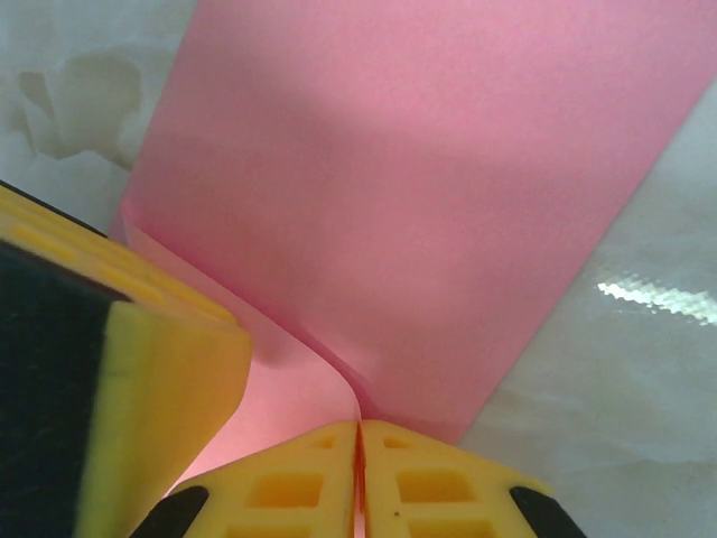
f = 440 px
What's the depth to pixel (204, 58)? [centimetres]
Looks like 9.6 centimetres.
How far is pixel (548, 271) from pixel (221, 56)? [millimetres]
roughly 81 millimetres
